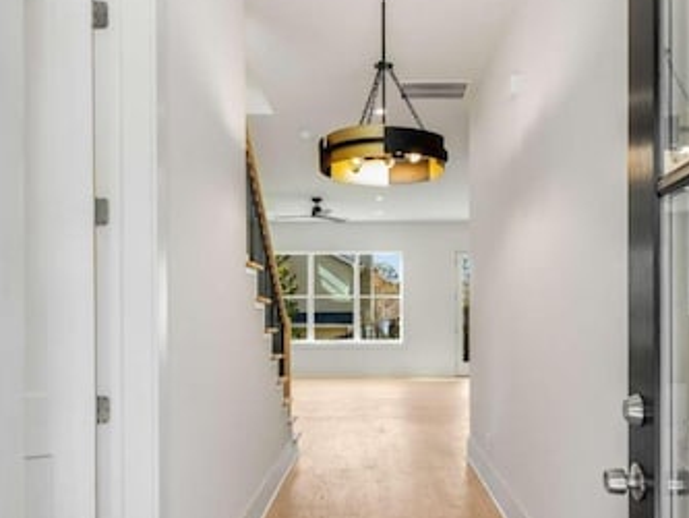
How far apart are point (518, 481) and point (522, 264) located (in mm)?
1139

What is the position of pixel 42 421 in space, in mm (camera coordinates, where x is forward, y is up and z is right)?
(1972, -466, -856)

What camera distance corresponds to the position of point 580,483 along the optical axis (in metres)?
2.41

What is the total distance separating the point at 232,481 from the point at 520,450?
146cm

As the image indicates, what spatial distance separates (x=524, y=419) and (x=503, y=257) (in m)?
1.06

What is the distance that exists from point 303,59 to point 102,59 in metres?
2.53

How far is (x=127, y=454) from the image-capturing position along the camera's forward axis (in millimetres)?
2043

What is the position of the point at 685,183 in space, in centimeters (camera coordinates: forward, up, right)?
(103, 11, 52)

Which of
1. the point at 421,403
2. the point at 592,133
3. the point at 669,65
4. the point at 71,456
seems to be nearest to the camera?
the point at 669,65

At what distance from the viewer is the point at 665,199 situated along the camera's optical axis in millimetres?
1117

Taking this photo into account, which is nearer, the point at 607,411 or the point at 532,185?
the point at 607,411

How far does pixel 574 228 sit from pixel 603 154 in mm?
392

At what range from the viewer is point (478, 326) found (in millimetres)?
5125

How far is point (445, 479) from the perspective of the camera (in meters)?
4.68

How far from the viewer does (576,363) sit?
98.4 inches

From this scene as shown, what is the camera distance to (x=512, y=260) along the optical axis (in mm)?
3807

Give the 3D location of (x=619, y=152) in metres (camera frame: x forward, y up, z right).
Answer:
(2.11, 0.32, 0.85)

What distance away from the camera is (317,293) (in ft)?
41.4

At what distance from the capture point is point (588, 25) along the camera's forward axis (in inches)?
96.6

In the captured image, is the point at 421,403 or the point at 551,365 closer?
the point at 551,365

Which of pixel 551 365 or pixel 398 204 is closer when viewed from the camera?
pixel 551 365

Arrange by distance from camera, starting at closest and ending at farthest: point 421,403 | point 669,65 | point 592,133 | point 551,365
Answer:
point 669,65 < point 592,133 < point 551,365 < point 421,403

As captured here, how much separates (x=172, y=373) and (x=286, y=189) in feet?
23.3
